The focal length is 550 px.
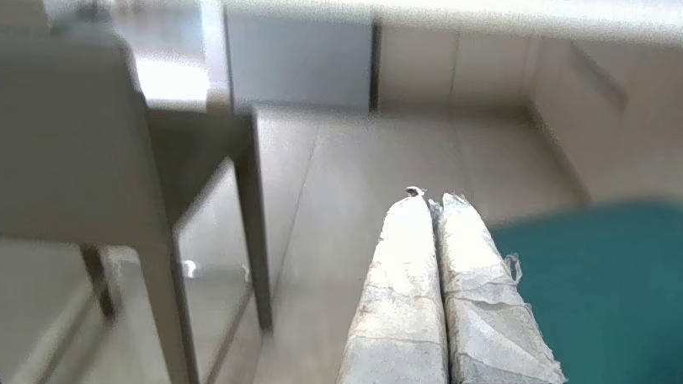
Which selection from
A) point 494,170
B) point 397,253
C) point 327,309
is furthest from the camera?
point 494,170

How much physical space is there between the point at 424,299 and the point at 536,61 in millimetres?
2508

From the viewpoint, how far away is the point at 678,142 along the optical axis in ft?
3.993

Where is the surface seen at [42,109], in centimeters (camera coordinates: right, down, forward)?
(-31.3, -8.5, 60.0)

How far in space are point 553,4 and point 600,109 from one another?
118.6 cm

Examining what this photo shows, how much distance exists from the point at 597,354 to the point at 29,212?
0.649 m

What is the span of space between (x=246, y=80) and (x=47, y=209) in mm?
1894

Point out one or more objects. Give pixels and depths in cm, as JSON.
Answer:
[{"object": "grey stool", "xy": [2, 151], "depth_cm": 63.3}]

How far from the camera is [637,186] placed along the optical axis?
1.396 meters

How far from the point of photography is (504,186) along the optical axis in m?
1.973

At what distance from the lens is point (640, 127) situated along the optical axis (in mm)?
1404

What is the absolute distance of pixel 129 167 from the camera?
62.5 cm

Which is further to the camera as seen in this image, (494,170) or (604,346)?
(494,170)

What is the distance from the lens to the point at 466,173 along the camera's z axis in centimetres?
205.3

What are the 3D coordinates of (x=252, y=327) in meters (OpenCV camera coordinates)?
(-0.218, 0.331, 1.321)

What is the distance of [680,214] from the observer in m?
0.642

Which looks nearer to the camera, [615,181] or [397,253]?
[397,253]

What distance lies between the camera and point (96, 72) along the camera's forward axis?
0.574 meters
